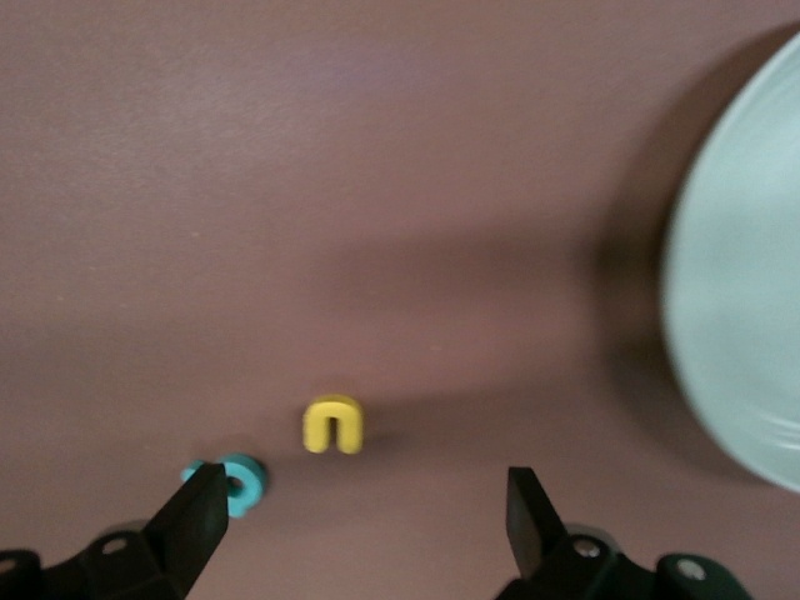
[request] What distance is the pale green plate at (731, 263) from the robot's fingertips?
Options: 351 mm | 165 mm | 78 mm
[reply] 165 mm
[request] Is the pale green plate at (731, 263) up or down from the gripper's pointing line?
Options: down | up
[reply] up
